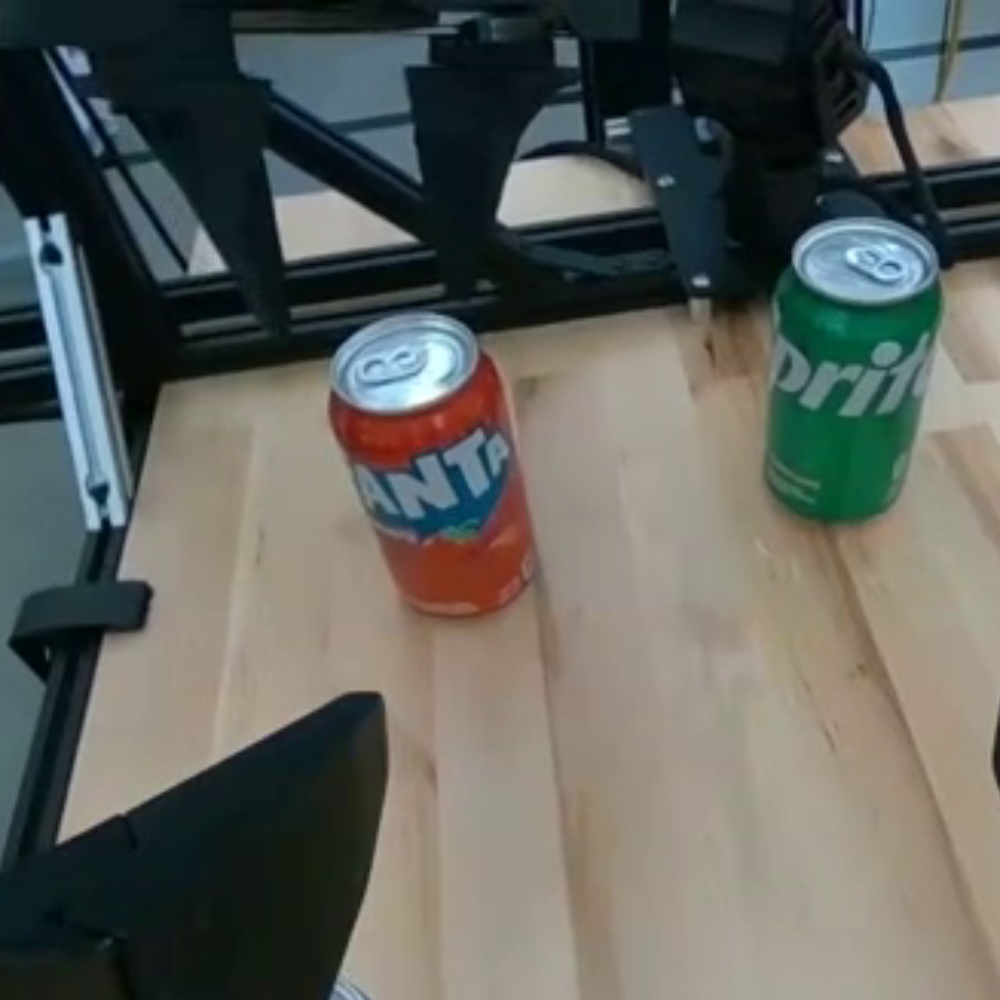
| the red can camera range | 0.35 m |
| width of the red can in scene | 0.06 m |
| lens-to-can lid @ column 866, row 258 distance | 0.38 m |
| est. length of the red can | 0.13 m |
